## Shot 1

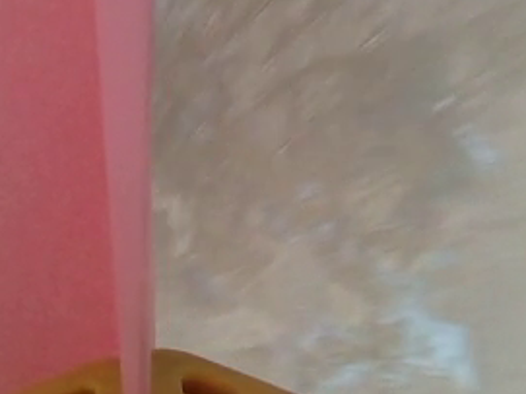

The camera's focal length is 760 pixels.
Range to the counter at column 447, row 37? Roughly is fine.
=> 174 mm.
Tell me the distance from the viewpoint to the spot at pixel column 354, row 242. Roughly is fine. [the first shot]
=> 182 mm.
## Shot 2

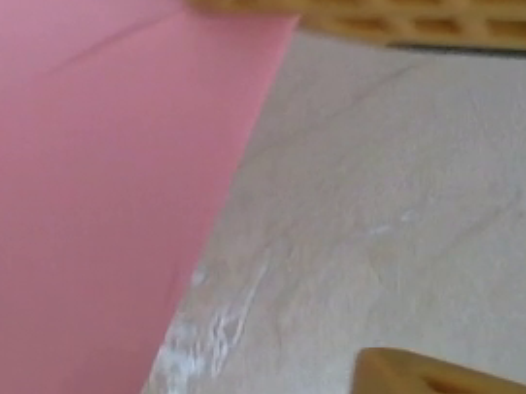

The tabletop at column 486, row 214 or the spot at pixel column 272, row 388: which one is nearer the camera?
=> The spot at pixel column 272, row 388.
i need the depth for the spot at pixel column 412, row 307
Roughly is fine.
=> 200 mm.
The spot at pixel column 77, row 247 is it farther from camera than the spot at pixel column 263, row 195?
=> No.
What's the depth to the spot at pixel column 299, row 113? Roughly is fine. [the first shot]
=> 181 mm.
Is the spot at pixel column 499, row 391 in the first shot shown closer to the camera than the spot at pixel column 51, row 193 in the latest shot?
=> No.
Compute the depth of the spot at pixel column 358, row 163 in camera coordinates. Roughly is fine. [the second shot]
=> 199 mm.
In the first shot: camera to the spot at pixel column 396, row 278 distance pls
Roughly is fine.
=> 181 mm.
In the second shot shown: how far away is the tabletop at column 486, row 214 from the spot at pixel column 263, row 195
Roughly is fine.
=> 63 mm.
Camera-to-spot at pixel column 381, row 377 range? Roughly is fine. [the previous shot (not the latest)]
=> 184 mm.
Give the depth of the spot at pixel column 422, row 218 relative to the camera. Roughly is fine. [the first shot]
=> 179 mm.
